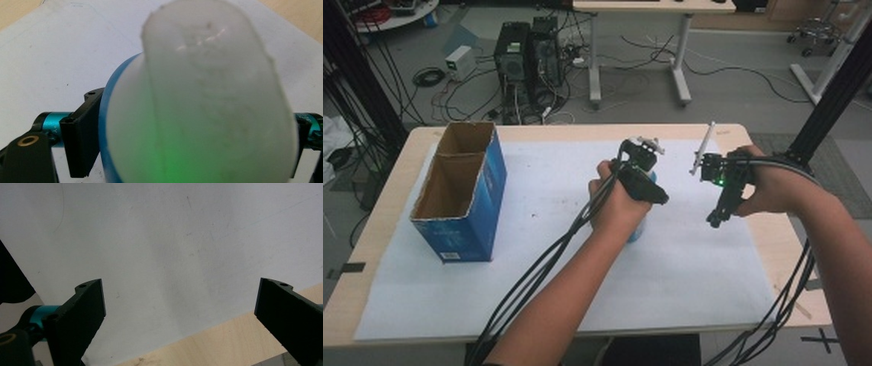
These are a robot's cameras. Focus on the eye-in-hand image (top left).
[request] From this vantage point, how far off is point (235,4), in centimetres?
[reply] Point (235,4) sits about 27.8 cm away.
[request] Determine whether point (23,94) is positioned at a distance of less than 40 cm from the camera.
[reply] yes
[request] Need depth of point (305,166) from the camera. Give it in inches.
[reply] Roughly 7.9 in.
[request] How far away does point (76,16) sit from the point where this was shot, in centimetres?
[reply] Around 26.4 cm.
